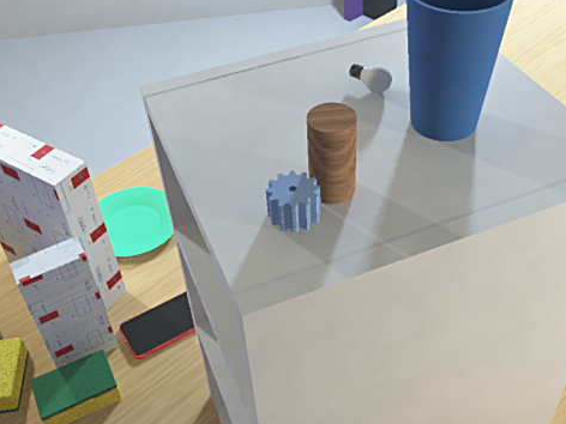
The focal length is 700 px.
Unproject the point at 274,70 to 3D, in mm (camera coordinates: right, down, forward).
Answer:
(-8, -126, 617)

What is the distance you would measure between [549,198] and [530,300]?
0.340 ft

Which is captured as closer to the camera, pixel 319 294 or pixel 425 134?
pixel 319 294

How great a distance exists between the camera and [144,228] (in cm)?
118.9

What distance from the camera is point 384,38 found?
2.116 ft

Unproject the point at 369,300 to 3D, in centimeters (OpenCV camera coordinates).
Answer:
(5.7, 5.8, 46.4)

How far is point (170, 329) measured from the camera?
1.029m

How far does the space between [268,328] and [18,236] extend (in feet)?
2.407

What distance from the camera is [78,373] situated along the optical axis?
3.122 feet

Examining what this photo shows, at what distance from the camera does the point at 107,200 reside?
123.1 centimetres

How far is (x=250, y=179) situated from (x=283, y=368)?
13.7cm

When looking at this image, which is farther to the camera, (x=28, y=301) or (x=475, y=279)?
(x=28, y=301)

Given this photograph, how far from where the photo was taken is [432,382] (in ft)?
1.887

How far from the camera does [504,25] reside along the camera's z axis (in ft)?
1.535

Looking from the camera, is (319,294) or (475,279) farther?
(475,279)

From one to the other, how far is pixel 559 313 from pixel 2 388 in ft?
2.349

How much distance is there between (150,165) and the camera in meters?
1.313
